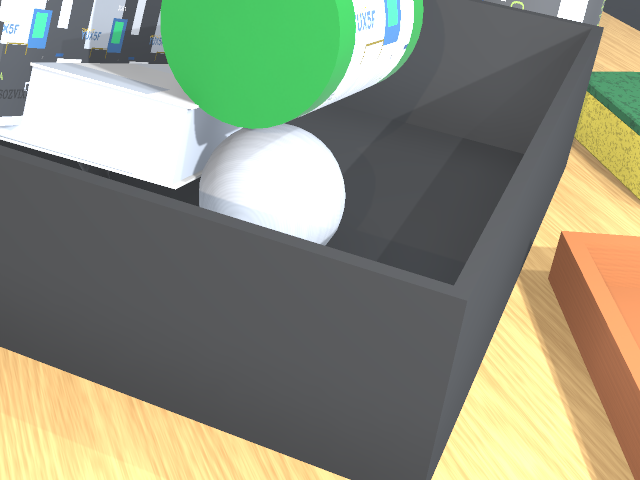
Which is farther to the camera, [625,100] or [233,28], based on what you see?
[625,100]

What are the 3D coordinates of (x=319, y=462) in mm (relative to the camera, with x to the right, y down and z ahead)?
(0, 68, 288)

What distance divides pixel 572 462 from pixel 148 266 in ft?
0.487

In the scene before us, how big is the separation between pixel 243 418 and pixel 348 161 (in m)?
0.198

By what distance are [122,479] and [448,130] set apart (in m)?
0.288

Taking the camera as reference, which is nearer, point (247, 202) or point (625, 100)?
point (247, 202)

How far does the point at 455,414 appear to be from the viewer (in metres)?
0.303

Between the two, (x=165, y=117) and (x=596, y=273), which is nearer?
(x=165, y=117)

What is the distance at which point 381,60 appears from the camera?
361mm

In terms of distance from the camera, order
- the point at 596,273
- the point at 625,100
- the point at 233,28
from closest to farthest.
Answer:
the point at 233,28
the point at 596,273
the point at 625,100

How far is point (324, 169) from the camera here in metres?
0.349

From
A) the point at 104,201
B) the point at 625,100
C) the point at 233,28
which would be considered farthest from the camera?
the point at 625,100

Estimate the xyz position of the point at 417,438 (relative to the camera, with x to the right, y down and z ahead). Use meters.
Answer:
(0.028, 0.056, 0.268)

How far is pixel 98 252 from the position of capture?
283 millimetres

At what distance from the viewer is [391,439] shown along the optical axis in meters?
0.272

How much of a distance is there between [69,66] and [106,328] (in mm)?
109

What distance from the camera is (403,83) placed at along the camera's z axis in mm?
498

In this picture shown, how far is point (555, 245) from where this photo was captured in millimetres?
420

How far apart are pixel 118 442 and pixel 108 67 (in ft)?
0.509

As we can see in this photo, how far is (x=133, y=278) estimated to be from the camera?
28.2 cm

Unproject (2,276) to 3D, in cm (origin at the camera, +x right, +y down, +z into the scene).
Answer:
(-10.2, 1.2, 30.4)

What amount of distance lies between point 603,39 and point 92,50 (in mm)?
431

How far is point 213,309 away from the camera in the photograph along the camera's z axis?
0.904ft
